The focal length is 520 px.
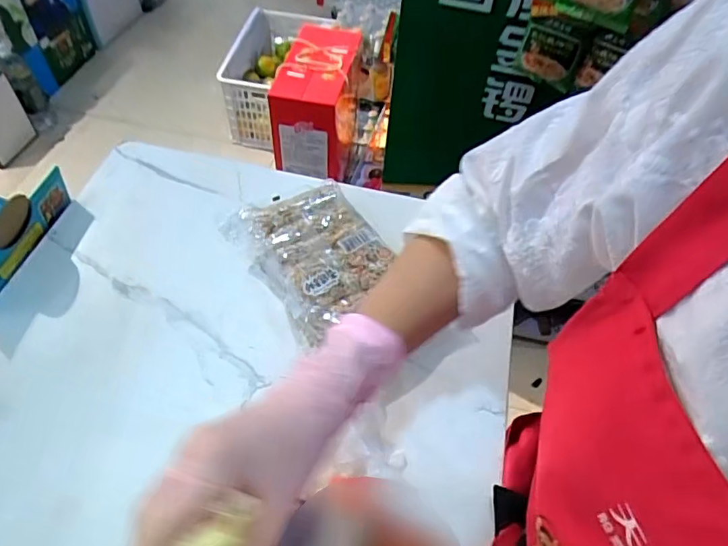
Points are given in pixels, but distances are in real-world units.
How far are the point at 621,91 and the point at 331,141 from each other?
1.054 meters

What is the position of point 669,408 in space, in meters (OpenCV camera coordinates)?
(0.116, 0.051, 0.199)

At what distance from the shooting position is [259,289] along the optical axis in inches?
22.87

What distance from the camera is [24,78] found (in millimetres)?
1747

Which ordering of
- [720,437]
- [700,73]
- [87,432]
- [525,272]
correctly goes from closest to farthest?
[720,437], [700,73], [525,272], [87,432]

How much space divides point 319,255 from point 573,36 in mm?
512

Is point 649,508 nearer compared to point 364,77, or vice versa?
point 649,508

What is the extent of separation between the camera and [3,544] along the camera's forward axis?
42.4cm

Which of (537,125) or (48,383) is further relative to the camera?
(48,383)

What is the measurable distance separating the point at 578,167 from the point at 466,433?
0.970ft

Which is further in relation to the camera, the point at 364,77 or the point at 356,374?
the point at 364,77

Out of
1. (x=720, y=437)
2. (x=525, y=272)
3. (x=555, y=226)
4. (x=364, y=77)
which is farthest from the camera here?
(x=364, y=77)

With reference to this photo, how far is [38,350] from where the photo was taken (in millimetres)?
520

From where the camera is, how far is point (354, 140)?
1591 mm

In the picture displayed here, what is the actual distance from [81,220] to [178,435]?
304 millimetres

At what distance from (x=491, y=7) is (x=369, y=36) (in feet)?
2.495

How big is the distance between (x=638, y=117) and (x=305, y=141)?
3.431ft

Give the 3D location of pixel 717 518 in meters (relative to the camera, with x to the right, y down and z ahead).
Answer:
(0.122, 0.085, 0.181)

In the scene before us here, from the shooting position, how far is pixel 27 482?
17.76 inches

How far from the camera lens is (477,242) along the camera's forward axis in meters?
0.379

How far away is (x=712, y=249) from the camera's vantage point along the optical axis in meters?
0.203

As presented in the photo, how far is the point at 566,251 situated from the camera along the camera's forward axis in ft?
0.987

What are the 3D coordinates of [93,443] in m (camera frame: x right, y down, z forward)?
(-0.242, 0.152, 0.468)
